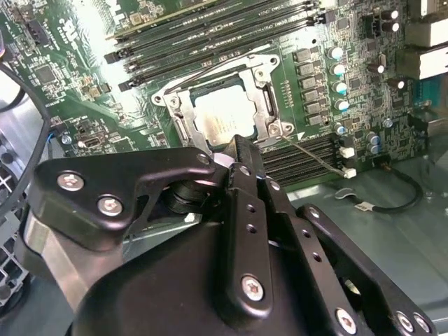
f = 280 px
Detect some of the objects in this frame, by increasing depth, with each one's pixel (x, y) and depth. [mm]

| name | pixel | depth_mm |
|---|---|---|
| black cable | [15, 196] | 188 |
| black cable | [418, 196] | 205 |
| green computer motherboard | [112, 76] | 214 |
| black cable | [21, 94] | 224 |
| black cable | [17, 300] | 243 |

